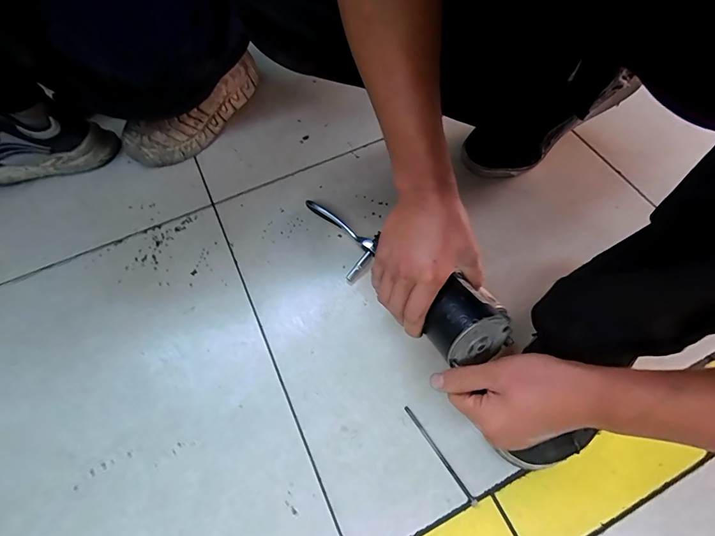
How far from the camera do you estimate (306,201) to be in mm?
613

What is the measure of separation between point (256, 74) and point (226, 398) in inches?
22.46

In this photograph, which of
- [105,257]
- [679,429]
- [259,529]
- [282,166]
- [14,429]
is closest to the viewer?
[679,429]

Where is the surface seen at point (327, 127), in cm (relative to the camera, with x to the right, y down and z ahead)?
(-5.3, -25.2, 70.3)

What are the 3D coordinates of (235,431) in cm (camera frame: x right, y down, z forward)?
(-14.3, 19.0, 45.9)

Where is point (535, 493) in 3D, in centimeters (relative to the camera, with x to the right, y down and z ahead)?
(19.2, 24.3, 42.4)

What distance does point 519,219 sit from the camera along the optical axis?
60.2 centimetres

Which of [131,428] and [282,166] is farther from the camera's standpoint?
[282,166]

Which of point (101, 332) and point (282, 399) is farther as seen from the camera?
point (101, 332)

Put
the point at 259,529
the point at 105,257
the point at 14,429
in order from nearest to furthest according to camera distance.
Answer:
the point at 259,529 → the point at 14,429 → the point at 105,257

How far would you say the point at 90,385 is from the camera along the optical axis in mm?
493

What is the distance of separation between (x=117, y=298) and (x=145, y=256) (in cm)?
6.9

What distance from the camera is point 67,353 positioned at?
51.4cm

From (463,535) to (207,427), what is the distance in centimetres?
30.7

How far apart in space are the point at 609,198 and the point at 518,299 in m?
0.227

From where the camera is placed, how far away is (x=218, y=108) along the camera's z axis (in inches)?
26.53

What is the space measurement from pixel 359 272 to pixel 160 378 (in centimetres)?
28.8

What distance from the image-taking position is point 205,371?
1.626 ft

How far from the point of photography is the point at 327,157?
0.668 meters

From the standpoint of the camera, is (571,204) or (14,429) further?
(571,204)

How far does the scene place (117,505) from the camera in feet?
1.409

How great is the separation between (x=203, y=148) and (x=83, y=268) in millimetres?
267

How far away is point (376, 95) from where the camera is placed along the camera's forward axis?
14.67 inches
